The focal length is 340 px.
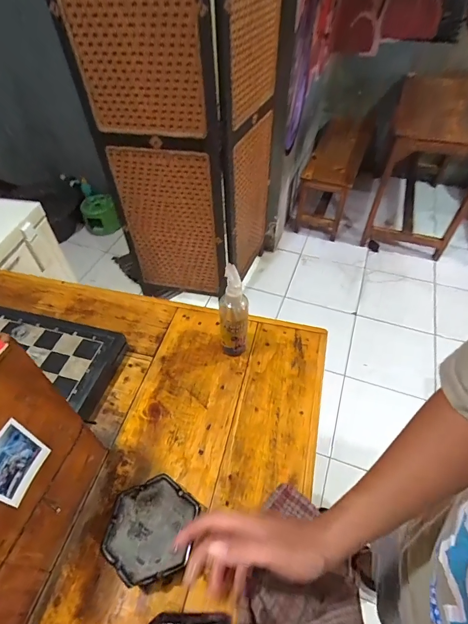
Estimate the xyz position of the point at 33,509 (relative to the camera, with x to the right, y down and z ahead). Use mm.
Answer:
(-219, 216, 375)

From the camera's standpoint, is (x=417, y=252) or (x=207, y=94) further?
(x=417, y=252)

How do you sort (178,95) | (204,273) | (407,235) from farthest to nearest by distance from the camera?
1. (407,235)
2. (204,273)
3. (178,95)

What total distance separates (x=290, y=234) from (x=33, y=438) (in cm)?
205.1

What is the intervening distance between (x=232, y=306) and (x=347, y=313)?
144.1 centimetres

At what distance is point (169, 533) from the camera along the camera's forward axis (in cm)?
45.3

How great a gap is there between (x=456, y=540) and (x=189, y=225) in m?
1.387

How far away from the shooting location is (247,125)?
129.5 cm

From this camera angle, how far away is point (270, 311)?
2.058 m

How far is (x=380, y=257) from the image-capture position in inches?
81.05

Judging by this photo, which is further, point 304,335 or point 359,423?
point 359,423

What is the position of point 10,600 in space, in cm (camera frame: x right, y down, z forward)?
(-24.2, 31.3, 37.2)

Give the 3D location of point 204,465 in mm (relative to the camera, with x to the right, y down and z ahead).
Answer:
(-45, 232, 519)

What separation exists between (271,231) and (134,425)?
170.6 cm

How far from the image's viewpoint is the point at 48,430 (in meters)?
0.379

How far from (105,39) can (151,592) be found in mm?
1363

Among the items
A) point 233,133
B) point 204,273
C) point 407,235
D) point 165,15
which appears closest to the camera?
point 165,15

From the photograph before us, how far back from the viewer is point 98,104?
1.204m

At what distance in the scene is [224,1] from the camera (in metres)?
0.963

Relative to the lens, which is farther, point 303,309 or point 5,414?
point 303,309

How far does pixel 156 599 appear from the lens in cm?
41.6

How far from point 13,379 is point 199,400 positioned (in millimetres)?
321

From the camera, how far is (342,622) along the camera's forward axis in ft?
1.240
